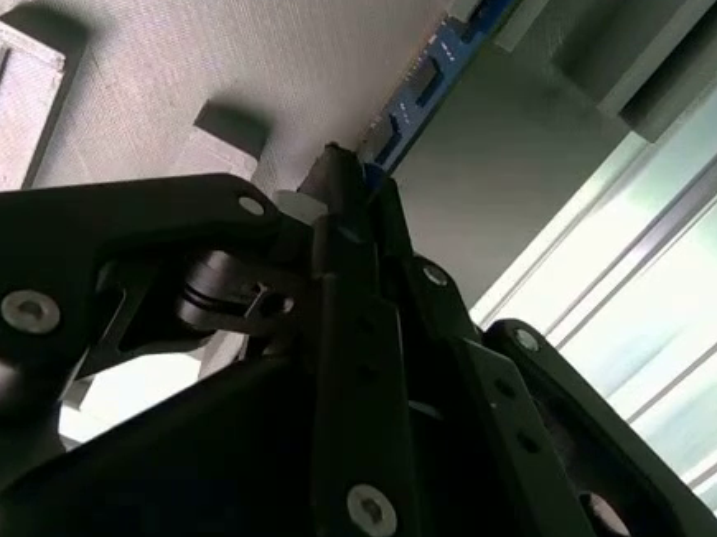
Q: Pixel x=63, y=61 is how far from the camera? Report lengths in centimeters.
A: Around 13.3 centimeters
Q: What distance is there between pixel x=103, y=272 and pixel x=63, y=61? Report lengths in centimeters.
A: Around 7.2 centimeters
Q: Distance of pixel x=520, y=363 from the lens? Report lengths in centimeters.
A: Around 11.8 centimeters
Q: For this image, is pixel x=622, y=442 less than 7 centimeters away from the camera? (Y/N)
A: N
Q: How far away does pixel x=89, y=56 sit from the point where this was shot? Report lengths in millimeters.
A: Around 143 millimeters
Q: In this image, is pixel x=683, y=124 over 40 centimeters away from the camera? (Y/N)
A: N
